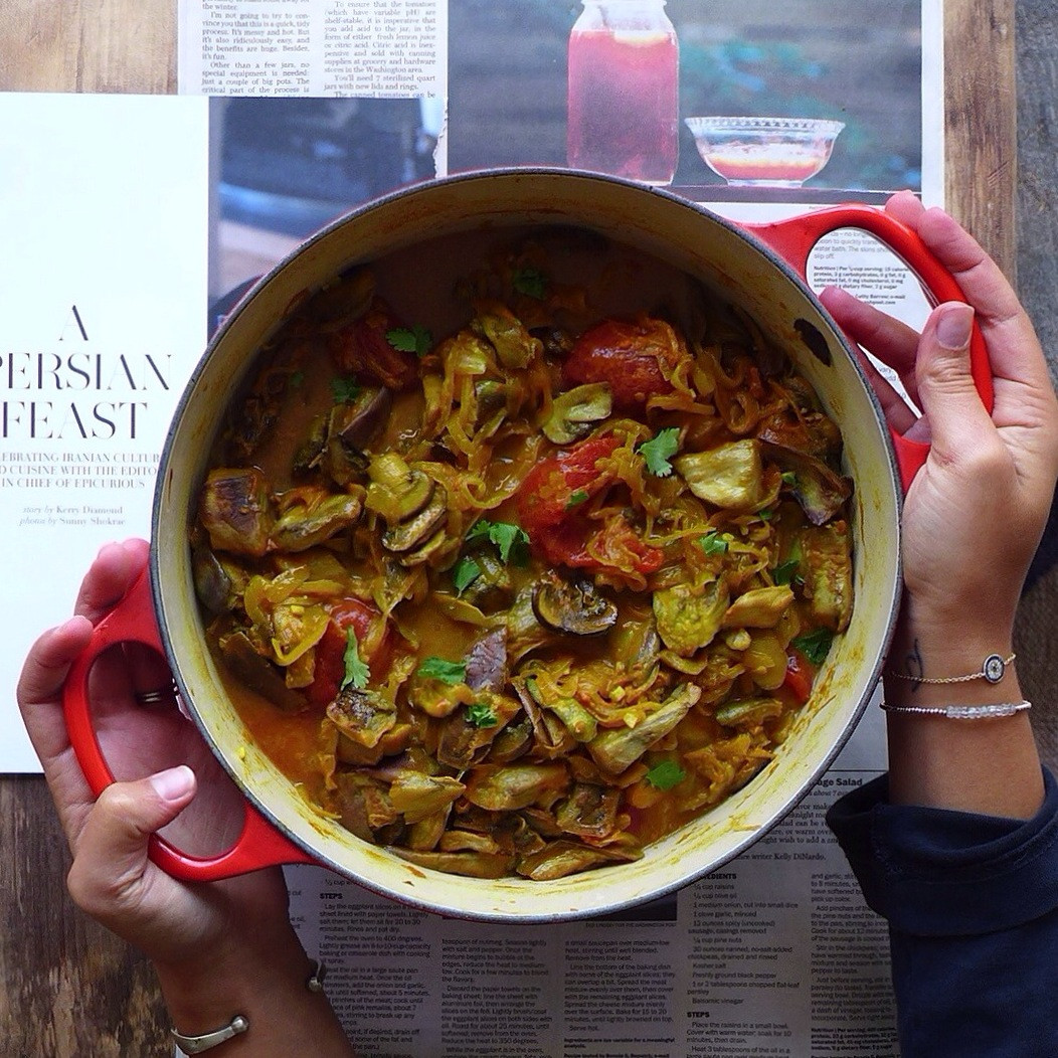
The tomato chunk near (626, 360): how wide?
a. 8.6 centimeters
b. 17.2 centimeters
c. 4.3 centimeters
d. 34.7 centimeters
c
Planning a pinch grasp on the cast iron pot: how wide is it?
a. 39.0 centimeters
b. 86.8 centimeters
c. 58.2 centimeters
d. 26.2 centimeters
d
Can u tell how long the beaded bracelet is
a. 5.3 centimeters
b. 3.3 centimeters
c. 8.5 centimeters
a
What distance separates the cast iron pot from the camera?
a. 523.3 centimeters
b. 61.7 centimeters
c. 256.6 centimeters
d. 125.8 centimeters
b
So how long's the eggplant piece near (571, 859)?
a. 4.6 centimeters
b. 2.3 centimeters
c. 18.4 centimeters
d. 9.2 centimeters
a
